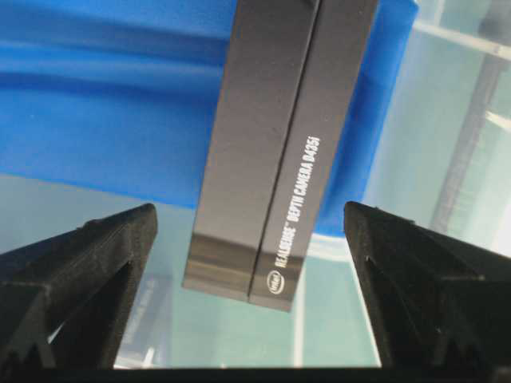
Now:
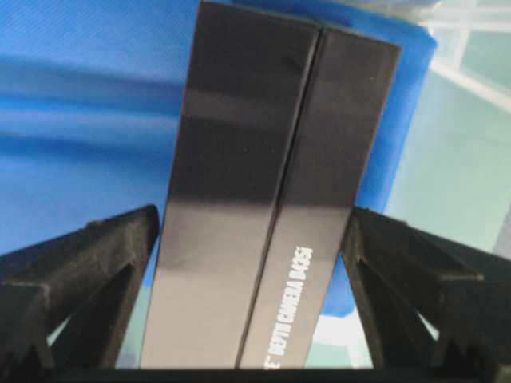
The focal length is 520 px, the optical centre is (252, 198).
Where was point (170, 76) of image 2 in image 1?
[210, 32]
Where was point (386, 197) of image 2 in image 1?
[378, 133]
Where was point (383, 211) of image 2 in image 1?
[377, 144]
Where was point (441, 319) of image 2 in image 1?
on the gripper
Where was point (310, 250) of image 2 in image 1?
[318, 141]
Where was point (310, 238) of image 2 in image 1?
[317, 132]
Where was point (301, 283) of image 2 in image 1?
[311, 167]
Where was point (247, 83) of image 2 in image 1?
[275, 16]
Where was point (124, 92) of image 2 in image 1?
[173, 45]
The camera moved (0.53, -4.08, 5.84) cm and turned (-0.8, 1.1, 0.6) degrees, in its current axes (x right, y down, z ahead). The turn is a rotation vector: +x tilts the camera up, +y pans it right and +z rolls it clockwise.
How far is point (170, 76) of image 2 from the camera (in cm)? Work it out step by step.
In image 1: (210, 32)
Lens distortion: small
With the camera's turn undone = (210, 32) rotated by (0.8, -1.1, -0.6) degrees = (198, 24)
Shift in y = 24 − 76 = -52 px
Pixels from centre = 24 − 198 = -174 px
Depth = (focal length × move down − pixels from centre × move ahead) / shift = (520 × (-4.08) − (-174) × 5.84) / (-52) = (-2121.6 − (-1016.16)) / (-52) = -1105.44 / (-52) = 21.3 cm
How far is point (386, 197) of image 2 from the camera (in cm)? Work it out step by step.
In image 1: (378, 133)
Lens distortion: small
With the camera's turn undone = (378, 133) rotated by (0.8, -1.1, -0.6) degrees = (367, 125)
Shift in y = 125 − 197 = -72 px
Pixels from centre = 125 − 198 = -73 px
Depth = (focal length × move down − pixels from centre × move ahead) / shift = (520 × (-4.08) − (-73) × 5.84) / (-72) = (-2121.6 − (-426.32)) / (-72) = -1695.28 / (-72) = 23.5 cm
